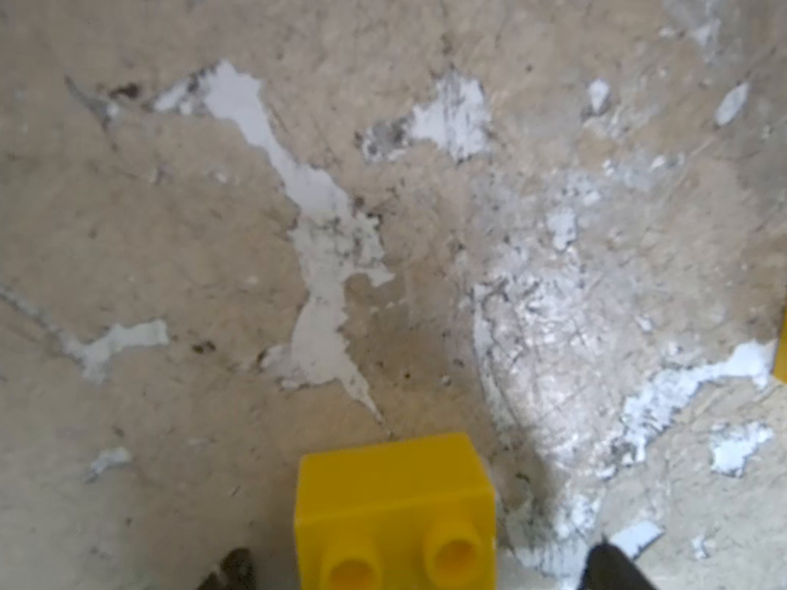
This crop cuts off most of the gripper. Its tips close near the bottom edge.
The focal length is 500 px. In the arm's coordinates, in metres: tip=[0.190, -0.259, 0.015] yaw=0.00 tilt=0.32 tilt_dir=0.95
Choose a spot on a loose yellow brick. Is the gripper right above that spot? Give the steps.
Loose yellow brick: at (393, 567)
Spot straight below the gripper: (430, 577)
Gap right in the picture: about -0.009 m
Gap up in the picture: about 0.014 m
Picture right, in the arm's axes = (cos(yaw), sin(yaw)) = (cos(0.00), sin(0.00)) = (1.000, 0.000)
Picture up, in the arm's axes = (-sin(yaw), cos(yaw)) = (0.000, 1.000)
Move = gap right * picture right + gap up * picture up = -0.009 * (1.000, 0.000) + 0.014 * (0.000, 1.000) = (-0.009, 0.014) m
New position = tip + move = (0.190, -0.259) + (-0.009, 0.014) = (0.181, -0.245) m
Length of the move = sqrt((-0.009)^2 + 0.014^2) = 0.017 m
Lined up (within 0.02 m)? 0.017 < 0.02, so yes
